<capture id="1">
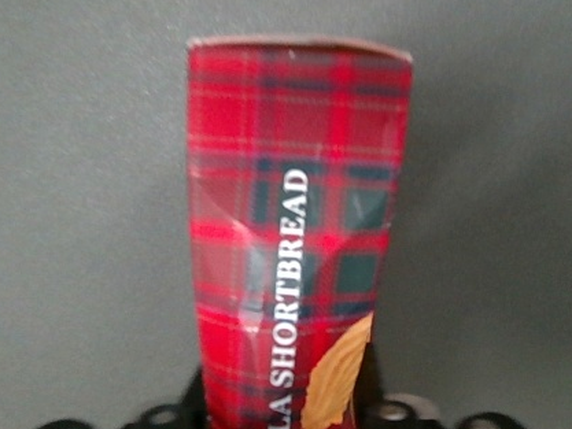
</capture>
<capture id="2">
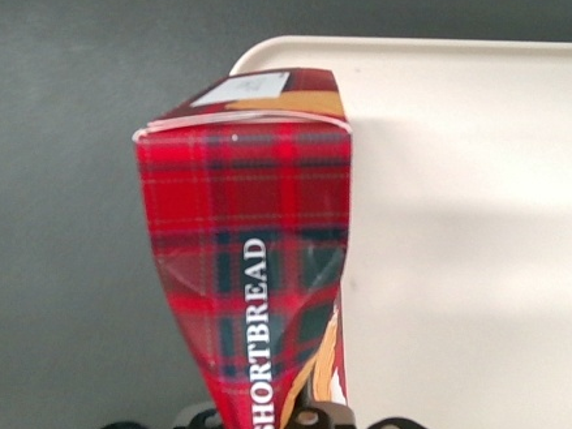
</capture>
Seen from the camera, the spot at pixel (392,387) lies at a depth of 27cm.
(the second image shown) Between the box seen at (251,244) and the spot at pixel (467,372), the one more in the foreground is the box seen at (251,244).
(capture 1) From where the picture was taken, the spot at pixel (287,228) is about 10cm away.
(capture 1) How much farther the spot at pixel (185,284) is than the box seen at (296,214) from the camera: 11cm.
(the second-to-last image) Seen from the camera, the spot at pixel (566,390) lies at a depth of 21cm.
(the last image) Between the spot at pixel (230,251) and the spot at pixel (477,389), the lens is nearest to the spot at pixel (230,251).
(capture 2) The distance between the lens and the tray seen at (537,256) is 27cm.
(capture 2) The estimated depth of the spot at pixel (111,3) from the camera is 26cm.
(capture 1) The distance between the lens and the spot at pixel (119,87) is 20cm.
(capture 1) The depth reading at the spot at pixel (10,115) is 20cm.
